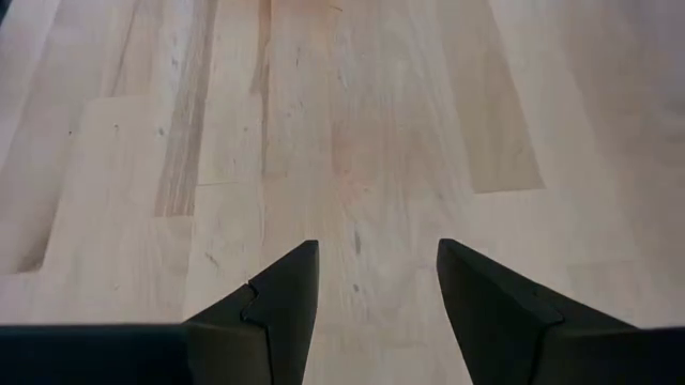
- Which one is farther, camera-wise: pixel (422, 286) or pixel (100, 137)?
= pixel (100, 137)
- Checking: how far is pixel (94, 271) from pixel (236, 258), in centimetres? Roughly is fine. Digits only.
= 9
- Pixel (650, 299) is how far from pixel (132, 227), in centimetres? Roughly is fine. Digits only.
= 33
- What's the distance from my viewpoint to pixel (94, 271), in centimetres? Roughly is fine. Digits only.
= 22
